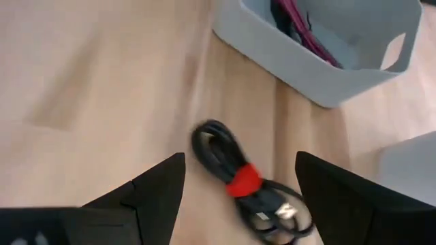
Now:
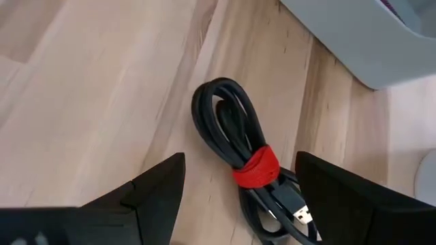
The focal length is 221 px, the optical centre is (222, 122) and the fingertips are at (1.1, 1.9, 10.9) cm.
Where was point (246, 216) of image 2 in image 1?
[242, 220]
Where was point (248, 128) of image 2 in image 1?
[234, 153]
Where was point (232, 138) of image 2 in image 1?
[223, 162]
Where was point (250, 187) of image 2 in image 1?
[239, 196]
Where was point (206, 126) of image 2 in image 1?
[203, 156]
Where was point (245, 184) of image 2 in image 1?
[236, 194]
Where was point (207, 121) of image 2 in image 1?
[203, 152]
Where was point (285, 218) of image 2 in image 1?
[271, 216]
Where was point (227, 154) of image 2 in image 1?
[220, 173]
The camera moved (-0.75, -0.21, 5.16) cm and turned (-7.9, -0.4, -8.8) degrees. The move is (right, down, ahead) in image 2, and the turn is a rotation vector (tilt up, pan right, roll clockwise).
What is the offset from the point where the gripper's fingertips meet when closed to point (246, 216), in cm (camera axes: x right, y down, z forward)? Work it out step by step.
Same point in image 1: (242, 220)
Lens distortion: small
With the camera's turn undone = (242, 220) rotated by (7.9, 0.4, 8.8) degrees = (230, 187)
Shift in y = 187 - 216 = -29 px
Pixels from centre = 187 - 122 = 65 px
Depth = (focal length * move down - pixels from centre * move ahead) / shift = (221 * (-0.21) - 65 * 5.16) / (-29) = (-46.41 - 335.4) / (-29) = -381.81 / (-29) = 13.2 cm
Right of the camera = (x - centre x) * depth / focal length = (246 - 222) * 13.2 / 221 = 1.4 cm
Down from the camera = (y - centre y) * depth / focal length = (216 - 122) * 13.2 / 221 = 5.6 cm
Offset = (right, down, depth) - fingertips = (1.4, 5.6, 13.2) - (1.1, 1.9, 10.9) = (0.3, 3.7, 2.3) cm
If I closed now, would that point be between the fingertips? no
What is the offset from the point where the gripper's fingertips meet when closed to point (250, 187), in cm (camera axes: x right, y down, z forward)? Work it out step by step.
Same point in image 1: (239, 196)
Lens distortion: small
With the camera's turn undone = (239, 196) rotated by (7.9, 0.4, 8.8) degrees = (231, 165)
Shift in y = 165 - 187 = -22 px
Pixels from centre = 165 - 122 = 43 px
Depth = (focal length * move down - pixels from centre * move ahead) / shift = (221 * (-0.21) - 43 * 5.16) / (-22) = (-46.41 - 221.88) / (-22) = -268.29 / (-22) = 12.2 cm
Right of the camera = (x - centre x) * depth / focal length = (250 - 222) * 12.2 / 221 = 1.5 cm
Down from the camera = (y - centre y) * depth / focal length = (187 - 122) * 12.2 / 221 = 3.6 cm
Offset = (right, down, depth) - fingertips = (1.5, 3.6, 12.2) - (1.1, 1.9, 10.9) = (0.4, 1.7, 1.3) cm
If I closed now, would that point be between the fingertips? no
